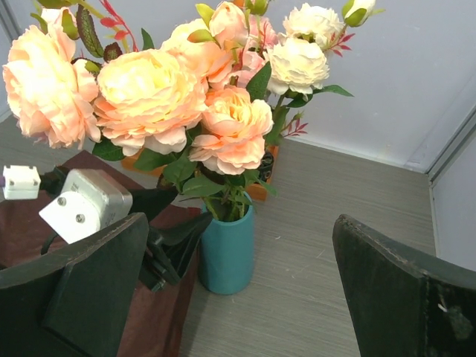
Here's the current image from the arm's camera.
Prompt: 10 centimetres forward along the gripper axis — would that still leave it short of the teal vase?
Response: yep

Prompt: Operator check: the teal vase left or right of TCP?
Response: left

